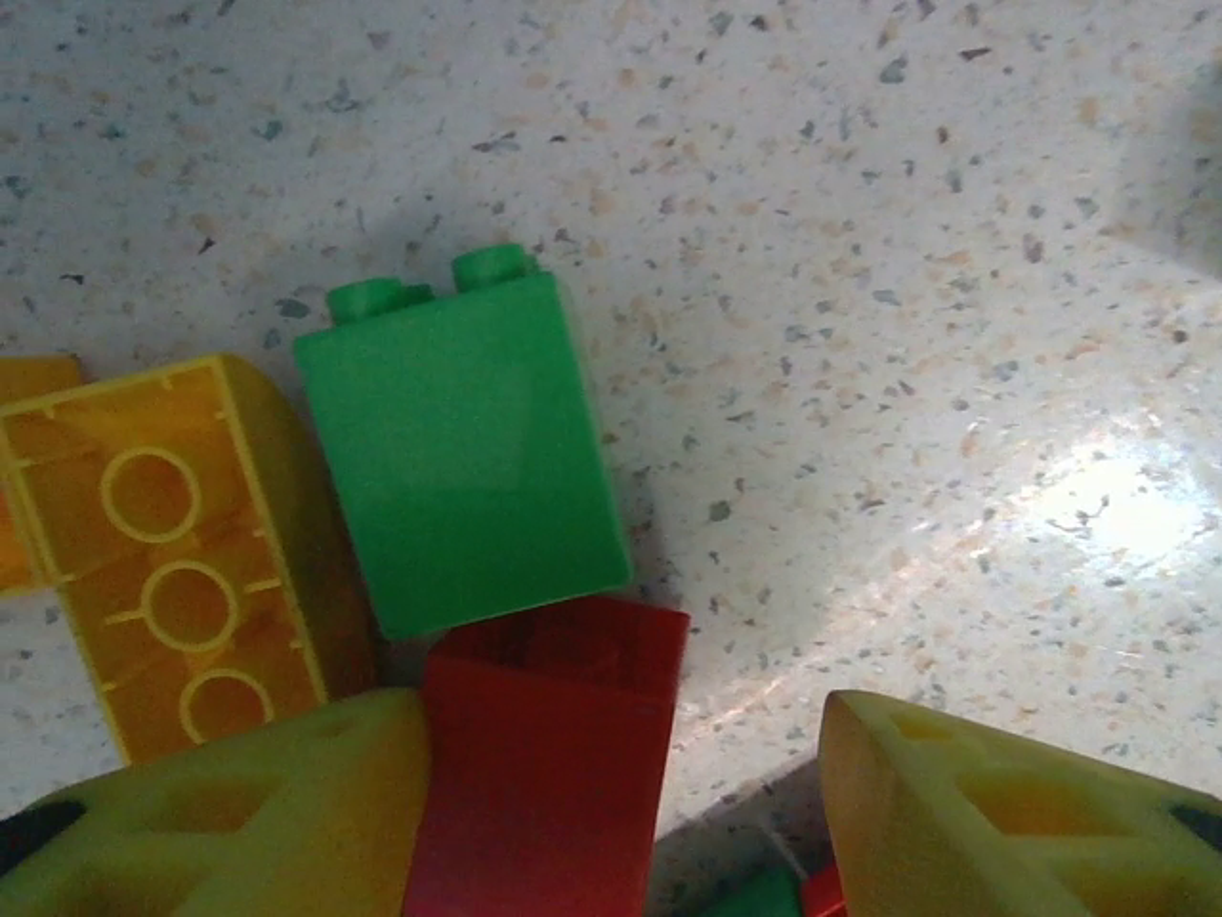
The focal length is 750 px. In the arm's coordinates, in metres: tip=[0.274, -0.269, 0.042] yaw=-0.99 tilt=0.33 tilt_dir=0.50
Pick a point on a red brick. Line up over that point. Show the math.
Red brick: pixel (545, 765)
Where the gripper would land: (621, 730)
Offset right in the picture ≈ -0.009 m
Offset up in the picture ≈ -0.005 m
Picture right, in the arm's axes = (cos(yaw), sin(yaw)) = (cos(-0.99), sin(-0.99)) = (0.549, -0.836)
Picture up, in the arm's axes = (-sin(yaw), cos(yaw)) = (0.836, 0.549)
Move = offset right × picture right + offset up × picture up = -0.009 × (0.549, -0.836) + (-0.005) × (0.836, 0.549) = (-0.009, 0.005) m
New position = tip + move = (0.274, -0.269) + (-0.009, 0.005) = (0.265, -0.264) m
Distance to move = √((-0.009)² + 0.005²) = 0.010 m
Lined up to begin with (within 0.02 m)? 0.010 < 0.02, so yes
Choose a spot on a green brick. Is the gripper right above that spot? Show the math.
Green brick: pixel (468, 459)
Where the gripper would land: (621, 730)
Offset right in the picture ≈ -0.018 m
Offset up in the picture ≈ 0.035 m
Picture right, in the arm's axes = (cos(yaw), sin(yaw)) = (cos(-0.99), sin(-0.99)) = (0.549, -0.836)
Picture up, in the arm's axes = (-sin(yaw), cos(yaw)) = (0.836, 0.549)
Move = offset right × picture right + offset up × picture up = -0.018 × (0.549, -0.836) + 0.035 × (0.836, 0.549) = (0.019, 0.034) m
New position = tip + move = (0.274, -0.269) + (0.019, 0.034) = (0.293, -0.235) m
Distance to move = √(0.019² + 0.034²) = 0.039 m
Lined up (within 0.02 m)? 0.039 ≥ 0.02, so no
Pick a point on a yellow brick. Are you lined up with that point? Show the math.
Yellow brick: pixel (163, 554)
Where the gripper would land: (621, 730)
Offset right in the picture ≈ -0.067 m
Offset up in the picture ≈ 0.018 m
Picture right, in the arm's axes = (cos(yaw), sin(yaw)) = (cos(-0.99), sin(-0.99)) = (0.549, -0.836)
Picture up, in the arm's axes = (-sin(yaw), cos(yaw)) = (0.836, 0.549)
Move = offset right × picture right + offset up × picture up = -0.067 × (0.549, -0.836) + 0.018 × (0.836, 0.549) = (-0.022, 0.066) m
New position = tip + move = (0.274, -0.269) + (-0.022, 0.066) = (0.252, -0.203) m
Distance to move = √((-0.022)² + 0.066²) = 0.070 m
Lined up (within 0.02 m)? 0.070 ≥ 0.02, so no
